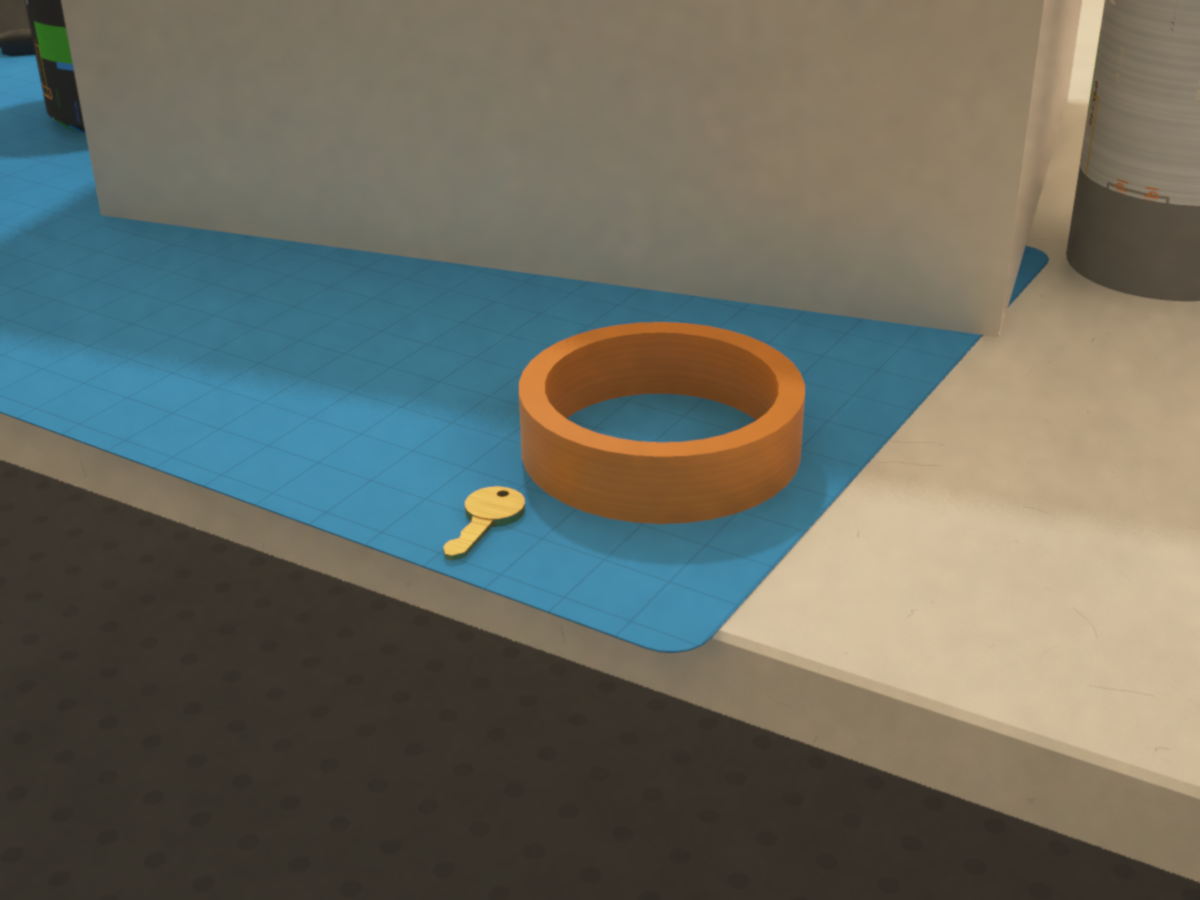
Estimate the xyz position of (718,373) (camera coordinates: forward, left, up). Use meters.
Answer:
(0.533, -0.041, 0.027)

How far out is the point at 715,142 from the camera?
22.86 inches

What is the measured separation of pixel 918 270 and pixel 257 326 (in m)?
0.254

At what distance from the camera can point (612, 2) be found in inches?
22.35

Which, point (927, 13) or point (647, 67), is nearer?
point (927, 13)

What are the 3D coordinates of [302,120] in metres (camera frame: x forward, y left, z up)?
(0.637, 0.123, 0.137)

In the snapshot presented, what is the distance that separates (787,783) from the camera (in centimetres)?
125.5

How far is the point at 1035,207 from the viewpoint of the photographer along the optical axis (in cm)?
68.3

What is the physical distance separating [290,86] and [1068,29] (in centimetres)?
35.4

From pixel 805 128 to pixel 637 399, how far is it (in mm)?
121

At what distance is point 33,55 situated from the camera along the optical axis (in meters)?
0.922

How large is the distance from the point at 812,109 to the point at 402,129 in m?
0.169

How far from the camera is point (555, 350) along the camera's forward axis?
521 mm

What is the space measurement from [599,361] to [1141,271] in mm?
230

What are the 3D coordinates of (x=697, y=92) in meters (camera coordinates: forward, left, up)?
(0.573, -0.036, 0.133)

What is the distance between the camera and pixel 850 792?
4.086 ft

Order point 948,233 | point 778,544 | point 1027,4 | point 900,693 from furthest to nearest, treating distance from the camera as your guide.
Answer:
point 948,233 > point 1027,4 > point 778,544 > point 900,693

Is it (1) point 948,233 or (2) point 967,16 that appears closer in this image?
(2) point 967,16

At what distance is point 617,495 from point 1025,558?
123 millimetres

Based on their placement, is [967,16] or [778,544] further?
[967,16]

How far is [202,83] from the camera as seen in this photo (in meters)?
0.645

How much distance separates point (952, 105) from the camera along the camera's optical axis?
1.785 ft

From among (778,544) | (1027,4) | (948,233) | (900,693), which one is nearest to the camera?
(900,693)
